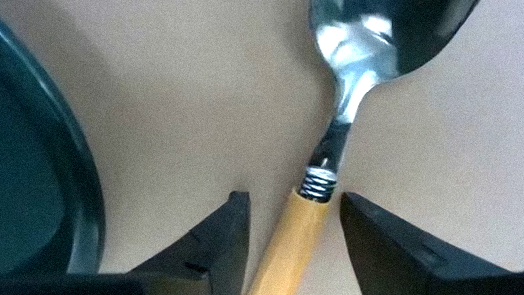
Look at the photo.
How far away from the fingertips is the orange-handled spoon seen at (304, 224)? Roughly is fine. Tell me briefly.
1cm from the fingertips.
